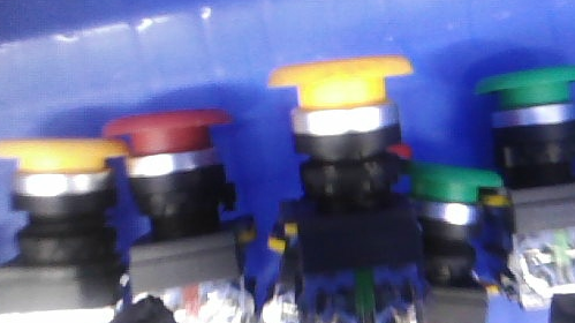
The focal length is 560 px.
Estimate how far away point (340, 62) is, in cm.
14.4
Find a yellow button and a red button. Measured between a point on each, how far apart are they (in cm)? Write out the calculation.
Yellow button: pixel (346, 82), depth ≈ 14.6 cm
Red button: pixel (178, 130), depth ≈ 17.2 cm
Difference across the image ≈ 5.3 cm
Depth difference = 17.2 − 14.6 = 2.6 cm
Straight-line distance = √(difference across the image² + depth difference²) = √(5.3² + 2.6²) = 5.9 cm
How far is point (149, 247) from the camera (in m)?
0.175
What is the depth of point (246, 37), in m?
0.206
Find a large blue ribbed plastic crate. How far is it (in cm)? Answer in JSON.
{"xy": [108, 36], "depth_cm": 19.9}
